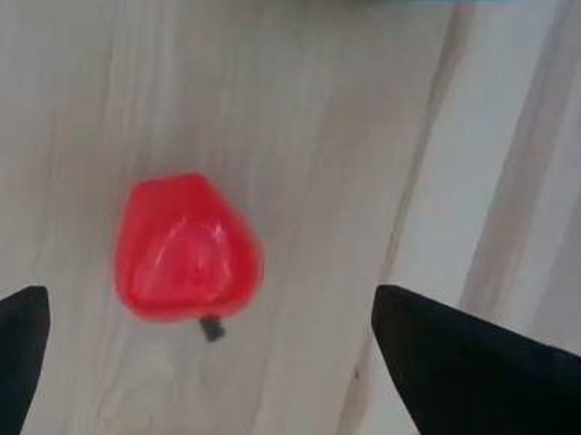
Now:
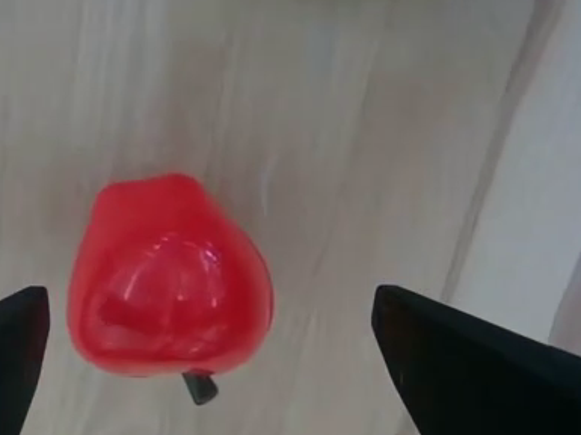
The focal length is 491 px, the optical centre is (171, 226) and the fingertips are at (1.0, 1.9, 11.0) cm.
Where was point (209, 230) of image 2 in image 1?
[217, 214]
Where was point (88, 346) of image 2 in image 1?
[131, 300]
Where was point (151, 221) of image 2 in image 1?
[174, 208]
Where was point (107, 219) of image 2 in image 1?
[140, 208]
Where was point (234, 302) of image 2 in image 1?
[237, 265]
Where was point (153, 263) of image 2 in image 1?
[177, 239]
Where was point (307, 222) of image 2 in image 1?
[283, 209]
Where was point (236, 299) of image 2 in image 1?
[238, 263]
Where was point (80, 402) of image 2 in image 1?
[112, 350]
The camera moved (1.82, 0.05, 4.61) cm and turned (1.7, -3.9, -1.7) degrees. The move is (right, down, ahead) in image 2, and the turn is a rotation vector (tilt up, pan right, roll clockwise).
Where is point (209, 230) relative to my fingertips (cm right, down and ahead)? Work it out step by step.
Match in image 1: (217, 214)
Lens distortion: small
Without the rotation = (217, 214) rotated by (-1.7, 3.9, 1.7) degrees = (251, 230)
Disparity in x = 251 - 209 = 42 px
Pixels from centre = 251 - 171 = 80 px
Depth = (focal length * move right - pixels from centre * move ahead) / disparity = (491 * 1.82 - 80 * 4.61) / 42 = (893.62 - 368.8) / 42 = 524.82 / 42 = 12.5 cm
Right of the camera = (x - centre x) * depth / focal length = (209 - 171) * 12.5 / 491 = 1.0 cm
Down from the camera = (y - centre y) * depth / focal length = (230 - 226) * 12.5 / 491 = 0.1 cm
Offset = (right, down, depth) - fingertips = (1.0, 0.1, 12.5) - (1.0, 1.9, 11.0) = (0.0, -1.8, 1.5) cm
Would the fingertips close on that exact spot? no
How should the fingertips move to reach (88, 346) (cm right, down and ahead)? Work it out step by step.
Match in image 1: (131, 300)
Lens distortion: small
Without the rotation = (131, 300) rotated by (-1.7, 3.9, 1.7) degrees = (162, 314)
Disparity in x = 162 - 88 = 74 px
Pixels from centre = 162 - 171 = -9 px
Depth = (focal length * move right - pixels from centre * move ahead) / disparity = (491 * 1.82 - (-9) * 4.61) / 74 = (893.62 - (-41.49)) / 74 = 935.11 / 74 = 12.6 cm
Right of the camera = (x - centre x) * depth / focal length = (88 - 171) * 12.6 / 491 = -2.1 cm
Down from the camera = (y - centre y) * depth / focal length = (346 - 226) * 12.6 / 491 = 3.1 cm
Offset = (right, down, depth) - fingertips = (-2.1, 3.1, 12.6) - (1.0, 1.9, 11.0) = (-3.1, 1.2, 1.6) cm
Would the fingertips close on that exact spot? maybe
